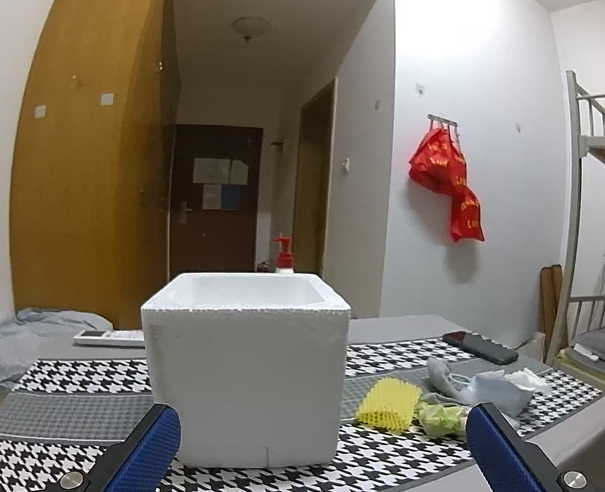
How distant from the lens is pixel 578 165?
118.3 cm

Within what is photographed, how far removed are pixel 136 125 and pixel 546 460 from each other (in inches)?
79.57

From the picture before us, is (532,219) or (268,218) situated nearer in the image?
(532,219)

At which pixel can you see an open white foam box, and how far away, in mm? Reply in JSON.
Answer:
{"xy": [247, 379], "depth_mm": 273}

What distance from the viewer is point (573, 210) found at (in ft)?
3.985

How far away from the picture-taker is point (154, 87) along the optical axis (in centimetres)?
198.4

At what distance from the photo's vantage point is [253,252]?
416.6 cm

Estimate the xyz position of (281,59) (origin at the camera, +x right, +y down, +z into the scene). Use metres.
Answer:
(-0.232, -1.883, 3.109)

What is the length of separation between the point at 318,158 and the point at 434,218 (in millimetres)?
1524

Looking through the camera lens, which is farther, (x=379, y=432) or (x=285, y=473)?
(x=379, y=432)

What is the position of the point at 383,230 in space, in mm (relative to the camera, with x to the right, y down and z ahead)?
(402, -84, 1692)

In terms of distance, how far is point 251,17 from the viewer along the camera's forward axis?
7.476ft

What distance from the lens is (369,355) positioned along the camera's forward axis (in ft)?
1.936

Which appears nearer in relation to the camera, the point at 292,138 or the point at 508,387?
the point at 508,387

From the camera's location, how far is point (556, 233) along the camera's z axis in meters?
2.086

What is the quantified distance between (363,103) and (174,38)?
5.751 feet

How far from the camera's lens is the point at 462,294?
1.829 metres

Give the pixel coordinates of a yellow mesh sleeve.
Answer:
[388,404]

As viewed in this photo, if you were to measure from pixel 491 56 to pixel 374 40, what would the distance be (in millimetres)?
776
